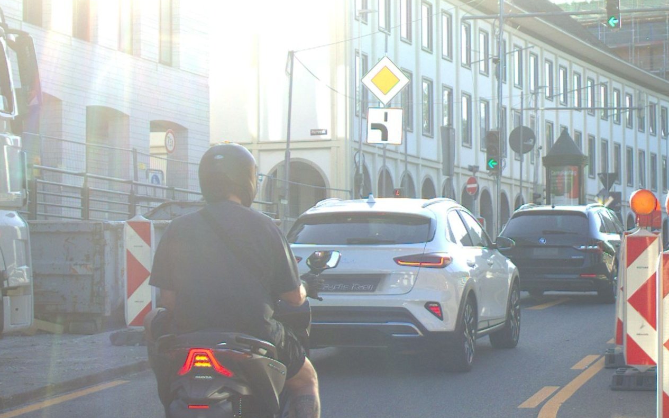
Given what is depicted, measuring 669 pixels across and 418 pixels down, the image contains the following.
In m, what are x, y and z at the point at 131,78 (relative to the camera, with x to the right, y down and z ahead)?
(-4.75, -3.04, 42.60)

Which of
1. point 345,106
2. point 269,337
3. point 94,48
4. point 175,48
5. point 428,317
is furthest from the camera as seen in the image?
point 345,106

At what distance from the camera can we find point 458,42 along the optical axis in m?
69.9

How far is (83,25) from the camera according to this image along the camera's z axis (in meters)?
40.2

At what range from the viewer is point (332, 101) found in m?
59.8

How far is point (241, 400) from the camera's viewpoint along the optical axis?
7.35 m

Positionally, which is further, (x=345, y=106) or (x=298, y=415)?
(x=345, y=106)

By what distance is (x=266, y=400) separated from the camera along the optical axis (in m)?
7.57

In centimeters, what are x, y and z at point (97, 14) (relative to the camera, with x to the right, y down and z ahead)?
(-544, -445, 4175)

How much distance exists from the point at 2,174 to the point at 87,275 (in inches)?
235

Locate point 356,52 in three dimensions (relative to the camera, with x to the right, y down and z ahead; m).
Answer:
(0.72, -5.11, 59.46)

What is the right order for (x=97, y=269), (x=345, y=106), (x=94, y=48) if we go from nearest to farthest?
(x=97, y=269)
(x=94, y=48)
(x=345, y=106)

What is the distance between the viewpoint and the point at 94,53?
40629 mm

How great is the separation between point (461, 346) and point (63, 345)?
4.52m

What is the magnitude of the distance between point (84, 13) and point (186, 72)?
18.9 ft

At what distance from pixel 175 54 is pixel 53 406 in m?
32.7

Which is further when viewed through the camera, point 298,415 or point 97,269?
point 97,269

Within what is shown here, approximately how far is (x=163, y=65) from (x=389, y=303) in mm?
30295

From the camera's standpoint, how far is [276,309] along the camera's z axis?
7855 millimetres

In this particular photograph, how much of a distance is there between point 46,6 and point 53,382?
1048 inches

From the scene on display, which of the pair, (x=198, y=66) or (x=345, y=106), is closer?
(x=198, y=66)

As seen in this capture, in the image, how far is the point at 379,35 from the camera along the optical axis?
61.2m

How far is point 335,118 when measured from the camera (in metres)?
59.7
